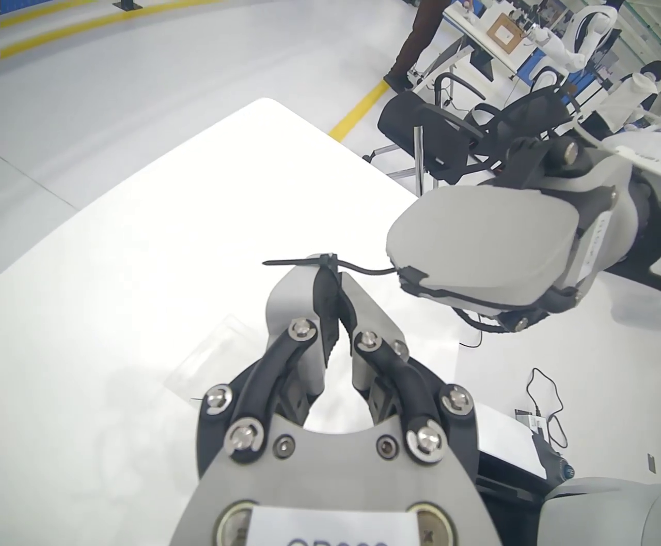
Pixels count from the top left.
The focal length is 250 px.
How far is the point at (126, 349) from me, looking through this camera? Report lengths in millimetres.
Looks like 263mm.
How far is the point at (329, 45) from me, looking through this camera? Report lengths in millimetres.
Looks like 2364mm.
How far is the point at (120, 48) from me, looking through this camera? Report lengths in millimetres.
Looks like 1317mm.
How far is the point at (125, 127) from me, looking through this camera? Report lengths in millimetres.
Looks like 1126mm.
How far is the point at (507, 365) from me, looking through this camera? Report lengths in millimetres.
Looks like 1380mm.
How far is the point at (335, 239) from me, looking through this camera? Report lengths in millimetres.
Looks like 444mm.
